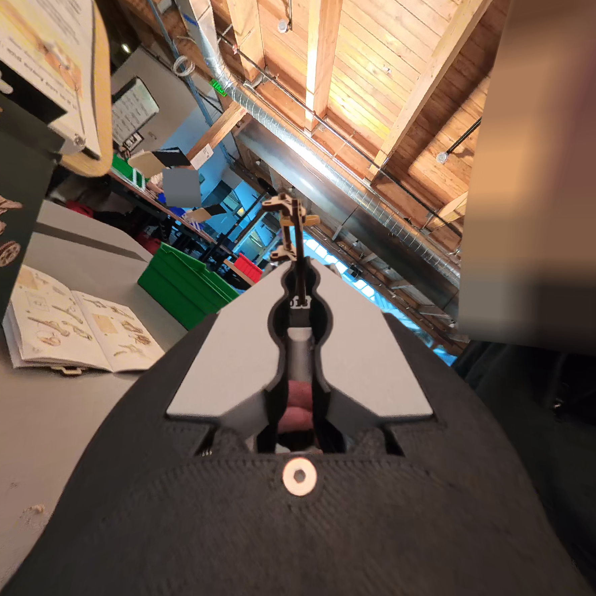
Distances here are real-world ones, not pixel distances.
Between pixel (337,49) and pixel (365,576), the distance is 434.7 cm.
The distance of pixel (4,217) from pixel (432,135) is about 399.9 cm.
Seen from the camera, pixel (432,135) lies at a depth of 318.1 cm.
